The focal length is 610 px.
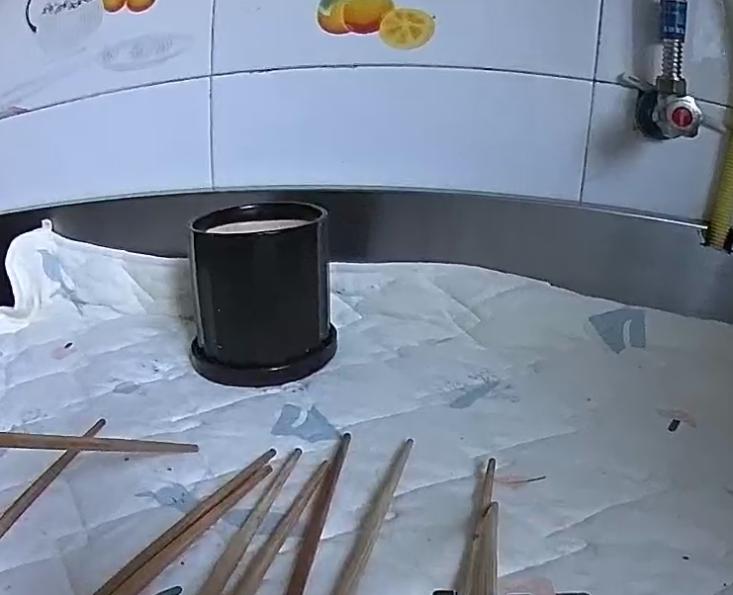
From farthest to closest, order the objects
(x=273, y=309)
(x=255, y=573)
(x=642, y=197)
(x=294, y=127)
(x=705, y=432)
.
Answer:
(x=294, y=127) > (x=642, y=197) > (x=273, y=309) > (x=705, y=432) > (x=255, y=573)

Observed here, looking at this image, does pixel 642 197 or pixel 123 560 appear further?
pixel 642 197

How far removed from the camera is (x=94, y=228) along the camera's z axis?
1.884 feet

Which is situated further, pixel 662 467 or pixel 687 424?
pixel 687 424

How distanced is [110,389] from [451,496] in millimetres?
276

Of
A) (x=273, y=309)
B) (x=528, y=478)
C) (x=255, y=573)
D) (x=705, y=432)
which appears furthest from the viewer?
(x=273, y=309)

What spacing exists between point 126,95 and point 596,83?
1.420 ft

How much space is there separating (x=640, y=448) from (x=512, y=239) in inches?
8.50

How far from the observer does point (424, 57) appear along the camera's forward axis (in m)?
0.490

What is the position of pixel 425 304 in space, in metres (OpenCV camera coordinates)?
(0.049, 0.006, 0.507)

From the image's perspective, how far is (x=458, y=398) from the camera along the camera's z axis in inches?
15.78

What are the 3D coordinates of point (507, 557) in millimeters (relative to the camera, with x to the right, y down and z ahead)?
(64, 120, 256)

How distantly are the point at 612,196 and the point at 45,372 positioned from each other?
50.3cm

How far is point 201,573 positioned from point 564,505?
18.7cm

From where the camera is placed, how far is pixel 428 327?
19.65 inches

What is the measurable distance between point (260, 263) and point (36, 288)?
327 mm

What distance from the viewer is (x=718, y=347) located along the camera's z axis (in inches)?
17.05

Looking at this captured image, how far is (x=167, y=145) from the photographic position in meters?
0.563

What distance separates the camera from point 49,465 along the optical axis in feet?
1.116

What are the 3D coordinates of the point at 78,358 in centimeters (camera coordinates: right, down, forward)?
(-25.1, 3.8, 48.5)

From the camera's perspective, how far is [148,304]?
0.569 metres

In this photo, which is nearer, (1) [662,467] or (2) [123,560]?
(2) [123,560]

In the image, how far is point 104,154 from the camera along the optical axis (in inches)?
22.80
